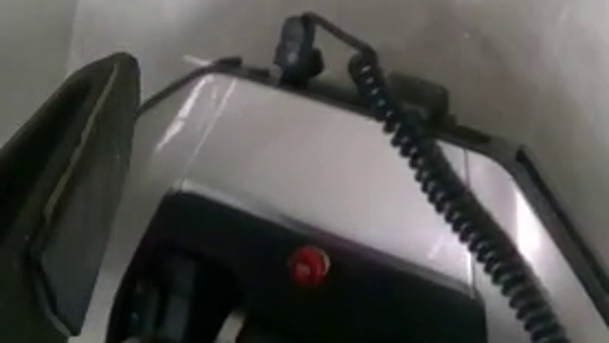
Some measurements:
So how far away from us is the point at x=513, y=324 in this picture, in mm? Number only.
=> 468
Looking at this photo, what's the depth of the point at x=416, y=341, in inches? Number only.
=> 19.9
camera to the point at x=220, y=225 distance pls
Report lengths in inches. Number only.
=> 21.4
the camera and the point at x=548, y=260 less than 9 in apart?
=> Nope.
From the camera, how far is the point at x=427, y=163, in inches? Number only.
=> 18.3
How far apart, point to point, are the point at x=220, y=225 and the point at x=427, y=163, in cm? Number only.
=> 16.7
